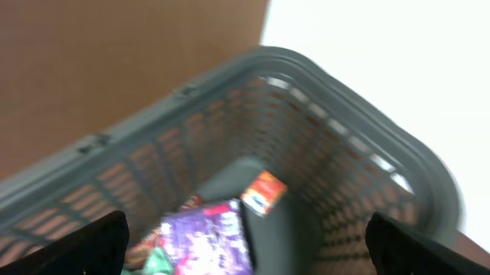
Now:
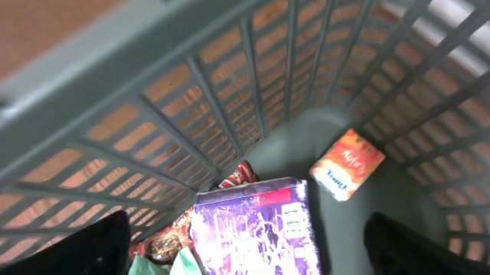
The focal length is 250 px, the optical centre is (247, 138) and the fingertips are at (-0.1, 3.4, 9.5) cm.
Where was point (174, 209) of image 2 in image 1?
[143, 230]
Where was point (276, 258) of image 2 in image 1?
[219, 248]
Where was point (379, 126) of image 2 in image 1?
[281, 167]
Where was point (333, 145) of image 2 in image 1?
[254, 180]
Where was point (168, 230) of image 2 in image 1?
[139, 245]
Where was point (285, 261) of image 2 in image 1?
[225, 251]
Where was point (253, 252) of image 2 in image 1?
[203, 244]
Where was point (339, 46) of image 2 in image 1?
[253, 121]
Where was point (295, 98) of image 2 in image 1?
[230, 151]
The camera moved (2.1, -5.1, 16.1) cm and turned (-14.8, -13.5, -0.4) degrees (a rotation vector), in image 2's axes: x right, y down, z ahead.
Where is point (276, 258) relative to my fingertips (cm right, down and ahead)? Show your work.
In image 1: (219, 248)
Lens distortion: small
Without the rotation = (219, 248) rotated by (14.8, 13.5, 0.4) degrees = (278, 177)
Parallax in y = 177 − 258 = -81 px
Pixels from centre = 177 − 138 = 39 px
Depth = (focal length × move down − pixels from centre × move ahead) / parallax = (250 × (-5.1) − 39 × 16.1) / (-81) = (-1275 − 627.9) / (-81) = -1902.9 / (-81) = 23.5 cm
Right of the camera ≈ 2.8 cm
Down from the camera ≈ 11.5 cm
Offset = (right, down, depth) − fingertips = (2.8, 11.5, 23.5) − (-0.1, 3.4, 9.5) = (2.9, 8.1, 14.0) cm
Is that point where the fingertips would close? no
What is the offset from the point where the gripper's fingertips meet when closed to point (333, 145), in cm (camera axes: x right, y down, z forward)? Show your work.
In image 1: (254, 180)
Lens distortion: small
Without the rotation = (254, 180) rotated by (14.8, 13.5, 0.4) degrees = (314, 115)
Parallax in y = 115 − 145 = -30 px
Pixels from centre = 115 − 138 = -23 px
Depth = (focal length × move down − pixels from centre × move ahead) / parallax = (250 × (-5.1) − (-23) × 16.1) / (-30) = (-1275 − (-370.3)) / (-30) = -904.7 / (-30) = 30.2 cm
Right of the camera = (x − centre x) × depth / focal length = (333 − 247) × 30.2 / 250 = 10.4 cm
Down from the camera = (y − centre y) × depth / focal length = (145 − 138) × 30.2 / 250 = 0.8 cm
Offset = (right, down, depth) − fingertips = (10.4, 0.8, 30.2) − (-0.1, 3.4, 9.5) = (10.5, -2.6, 20.7) cm
Is that point where the fingertips would close? no
